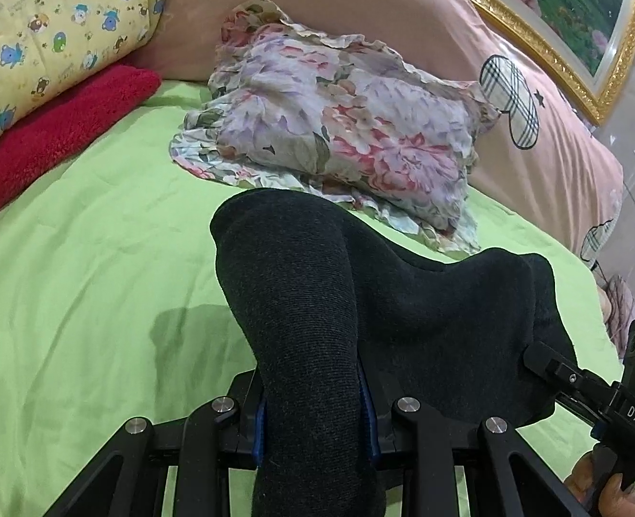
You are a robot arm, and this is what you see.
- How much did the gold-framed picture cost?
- Can't tell from the photo
- Give me the range from the camera to the spot at pixel x=525, y=290.
- 164 mm
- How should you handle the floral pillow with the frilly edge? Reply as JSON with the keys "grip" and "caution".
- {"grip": "pinch the padded body gently but firmly", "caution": "avoid pulling on the ruffled edge, which could tear"}
- Distance from camera to the spot at pixel x=260, y=139 minus distance to the spot located at x=417, y=314: what is it?
- 195 mm
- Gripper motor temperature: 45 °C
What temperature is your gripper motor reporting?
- The gripper motor is reporting 45 °C.
- Say whether the floral ruffled pillow located at x=341, y=127 is located less than 760 mm from the camera that shot this. Answer yes or no.
- yes
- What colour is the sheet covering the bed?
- Light green
- Depth-wise, which is further back, the spot at pixel x=282, y=376 or the spot at pixel x=391, y=272?
- the spot at pixel x=391, y=272
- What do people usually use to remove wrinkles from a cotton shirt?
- A clothes iron
